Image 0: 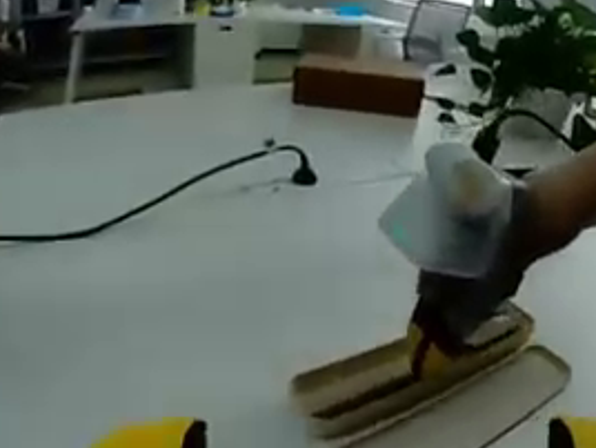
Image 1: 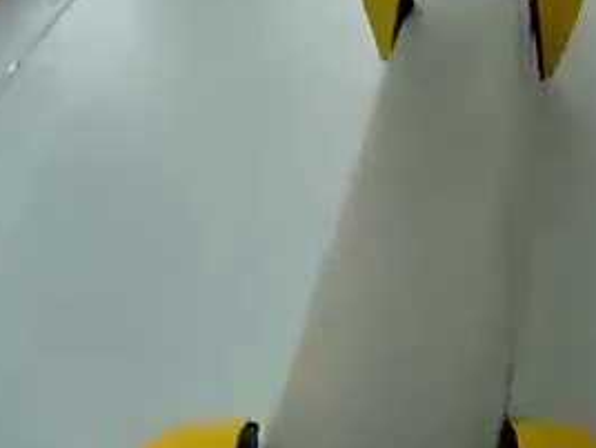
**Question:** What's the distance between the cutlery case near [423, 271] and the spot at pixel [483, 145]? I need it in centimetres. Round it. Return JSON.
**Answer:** {"estimate_cm": 4}

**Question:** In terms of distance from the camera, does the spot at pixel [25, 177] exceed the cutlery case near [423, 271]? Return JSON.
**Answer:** {"estimate": true}

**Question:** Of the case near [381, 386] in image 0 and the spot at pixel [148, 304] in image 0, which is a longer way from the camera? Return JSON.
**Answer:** {"estimate": "spot at pixel [148, 304] in image 0"}

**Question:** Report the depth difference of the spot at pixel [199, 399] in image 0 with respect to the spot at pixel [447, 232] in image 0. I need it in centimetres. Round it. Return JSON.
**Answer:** {"estimate_cm": 10}

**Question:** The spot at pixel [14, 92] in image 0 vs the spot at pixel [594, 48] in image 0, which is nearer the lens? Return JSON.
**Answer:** {"estimate": "spot at pixel [594, 48] in image 0"}

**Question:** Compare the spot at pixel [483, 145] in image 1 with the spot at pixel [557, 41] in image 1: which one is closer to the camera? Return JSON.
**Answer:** {"estimate": "spot at pixel [483, 145] in image 1"}

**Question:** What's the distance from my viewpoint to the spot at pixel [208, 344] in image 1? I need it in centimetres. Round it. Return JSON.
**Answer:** {"estimate_cm": 16}

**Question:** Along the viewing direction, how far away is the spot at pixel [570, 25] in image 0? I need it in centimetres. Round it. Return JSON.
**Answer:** {"estimate_cm": 87}

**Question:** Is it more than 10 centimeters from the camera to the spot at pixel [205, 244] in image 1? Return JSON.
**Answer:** {"estimate": true}

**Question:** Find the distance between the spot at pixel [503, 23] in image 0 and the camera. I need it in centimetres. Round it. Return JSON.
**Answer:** {"estimate_cm": 96}

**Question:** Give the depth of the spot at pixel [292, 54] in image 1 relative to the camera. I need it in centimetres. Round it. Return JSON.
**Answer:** {"estimate_cm": 24}

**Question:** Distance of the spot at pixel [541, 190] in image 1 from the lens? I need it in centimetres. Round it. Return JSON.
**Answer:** {"estimate_cm": 15}

